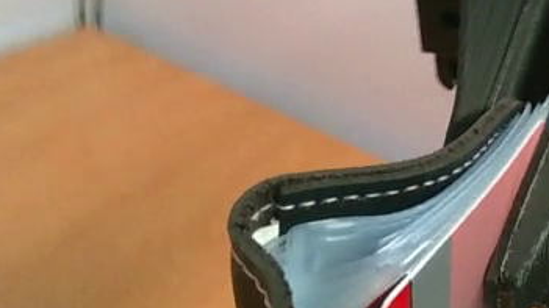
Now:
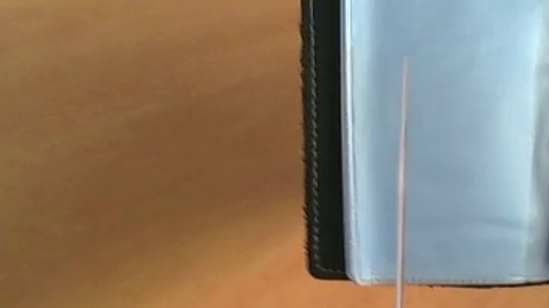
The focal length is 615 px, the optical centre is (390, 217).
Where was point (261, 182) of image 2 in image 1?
out of view
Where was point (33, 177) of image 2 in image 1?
out of view
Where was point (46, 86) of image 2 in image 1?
out of view
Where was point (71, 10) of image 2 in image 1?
out of view
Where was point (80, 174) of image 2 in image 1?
out of view
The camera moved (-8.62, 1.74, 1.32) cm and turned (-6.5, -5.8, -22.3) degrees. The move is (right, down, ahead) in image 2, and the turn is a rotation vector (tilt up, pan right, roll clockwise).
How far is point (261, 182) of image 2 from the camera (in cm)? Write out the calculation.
Same point in image 1: out of view, so can't triangulate
Estimated depth: about 42.8 cm
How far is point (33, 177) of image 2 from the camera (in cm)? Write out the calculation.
Same point in image 1: out of view, so can't triangulate
Estimated depth: about 34.5 cm
